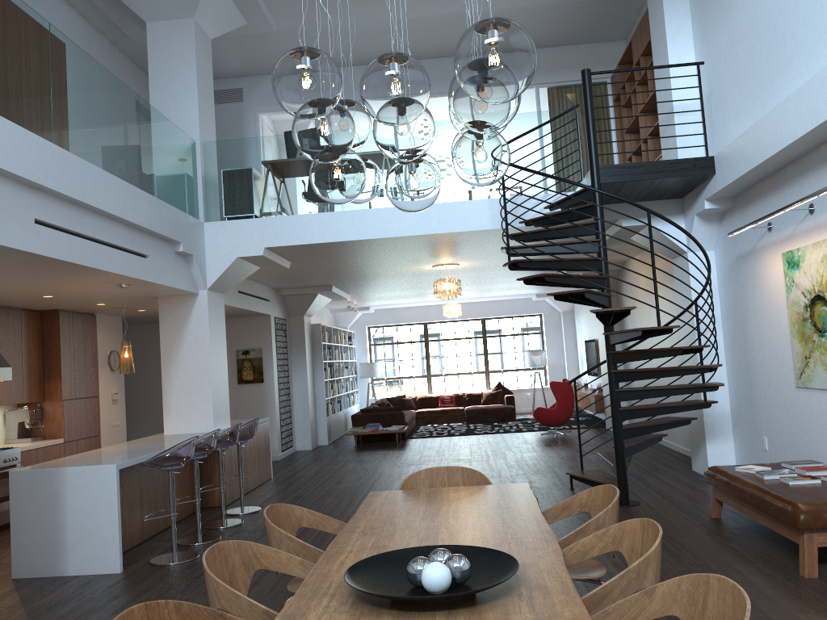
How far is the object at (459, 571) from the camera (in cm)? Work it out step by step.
Opposite edges: (457, 553), (457, 585)
Actual size: about 10.8 cm
Apparent size = 585 - 553 = 32 px
Focal length: about 720 px
Depth = focal length * actual size / apparent size = 720 * 10.8 / 32 = 243.0 cm
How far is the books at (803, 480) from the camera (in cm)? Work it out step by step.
Opposite edges: (779, 480), (821, 481)
Actual size: about 30.4 cm
Apparent size = sqrt((821 - 779)^2 + (481 - 480)^2) = 42 px
Depth = focal length * actual size / apparent size = 720 * 30.4 / 42 = 521.1 cm
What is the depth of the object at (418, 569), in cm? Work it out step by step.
Opposite edges: (422, 555), (413, 585)
Actual size: about 10.6 cm
Apparent size = sqrt((422 - 413)^2 + (585 - 555)^2) = 31 px
Depth = focal length * actual size / apparent size = 720 * 10.6 / 31 = 246.2 cm
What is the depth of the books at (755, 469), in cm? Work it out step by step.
Opposite edges: (734, 469), (771, 469)
Actual size: about 29.7 cm
Apparent size = 771 - 734 = 37 px
Depth = focal length * actual size / apparent size = 720 * 29.7 / 37 = 577.9 cm
